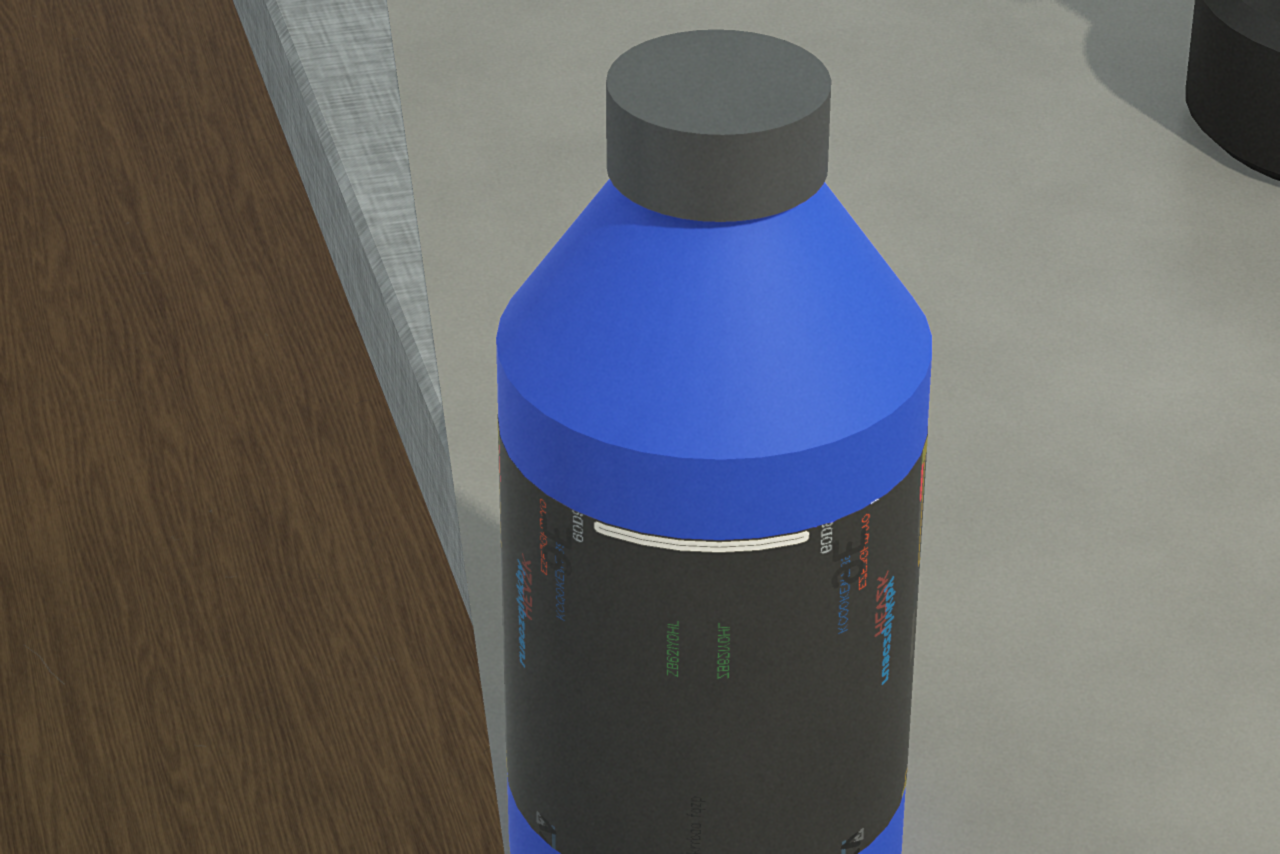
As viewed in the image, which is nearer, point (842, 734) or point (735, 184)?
point (735, 184)

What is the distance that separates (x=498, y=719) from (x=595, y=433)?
0.108 metres

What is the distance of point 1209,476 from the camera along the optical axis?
1.952 ft

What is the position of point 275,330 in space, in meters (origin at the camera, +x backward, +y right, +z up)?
(-2.384, -0.263, 0.070)

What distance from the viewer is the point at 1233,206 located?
676 millimetres

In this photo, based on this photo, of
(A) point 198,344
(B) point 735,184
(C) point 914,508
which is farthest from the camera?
(A) point 198,344

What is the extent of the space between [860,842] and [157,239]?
80.88 inches

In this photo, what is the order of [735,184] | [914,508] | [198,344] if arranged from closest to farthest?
[735,184], [914,508], [198,344]

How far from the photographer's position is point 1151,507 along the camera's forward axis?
1.925ft

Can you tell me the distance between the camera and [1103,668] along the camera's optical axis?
1.798ft

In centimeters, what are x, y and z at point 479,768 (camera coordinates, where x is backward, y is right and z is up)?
(-197.3, -9.6, -20.4)

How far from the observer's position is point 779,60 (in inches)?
17.49

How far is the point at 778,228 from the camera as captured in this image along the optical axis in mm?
438

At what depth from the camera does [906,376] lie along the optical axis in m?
0.449

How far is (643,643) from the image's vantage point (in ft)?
1.493

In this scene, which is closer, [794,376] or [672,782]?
[794,376]

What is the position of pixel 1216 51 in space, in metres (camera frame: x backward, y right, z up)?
(-0.682, 0.119, 0.078)

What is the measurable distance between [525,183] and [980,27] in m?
0.123

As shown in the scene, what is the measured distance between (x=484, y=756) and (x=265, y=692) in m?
0.150

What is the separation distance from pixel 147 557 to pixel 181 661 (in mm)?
116

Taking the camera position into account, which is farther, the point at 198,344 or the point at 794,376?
the point at 198,344

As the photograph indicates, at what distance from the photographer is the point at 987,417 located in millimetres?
611

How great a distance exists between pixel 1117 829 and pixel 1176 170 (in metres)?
0.213
